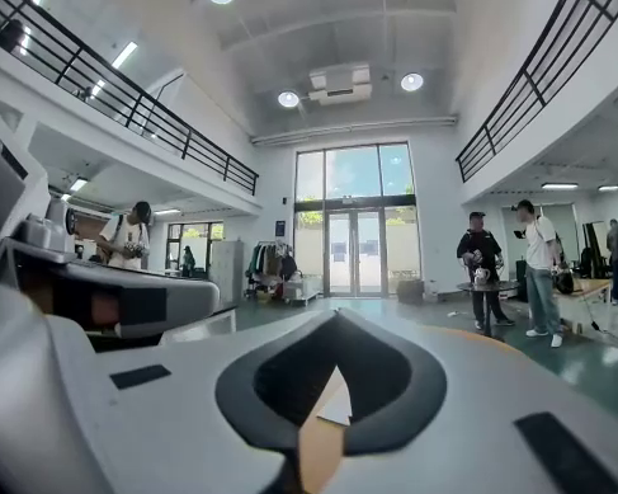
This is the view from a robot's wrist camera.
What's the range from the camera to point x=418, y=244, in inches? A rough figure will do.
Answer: 156 in or so.
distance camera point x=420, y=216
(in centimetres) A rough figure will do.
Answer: About 379 cm.
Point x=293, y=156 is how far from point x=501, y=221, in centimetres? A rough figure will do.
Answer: Just about 563 cm.
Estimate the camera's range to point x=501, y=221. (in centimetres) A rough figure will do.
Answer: 309 cm.
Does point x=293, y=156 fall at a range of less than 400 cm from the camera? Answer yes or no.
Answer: No
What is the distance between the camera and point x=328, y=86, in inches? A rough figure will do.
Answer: Close to 116 in.
